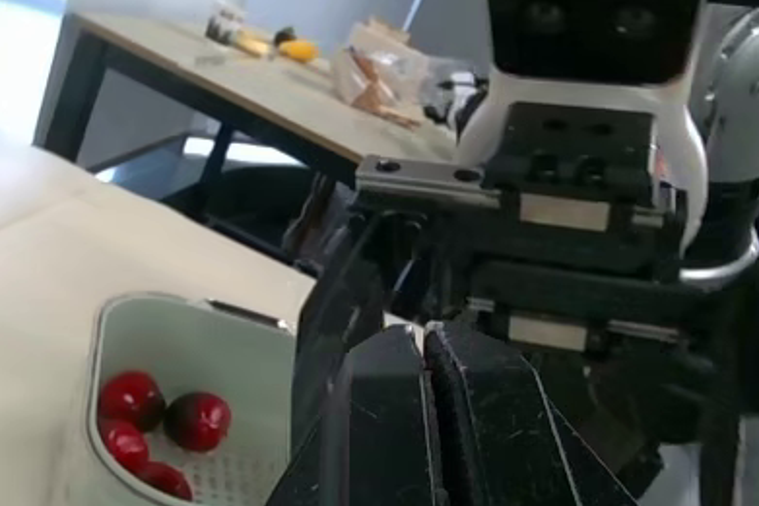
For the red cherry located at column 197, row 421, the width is 3.1 centimeters.
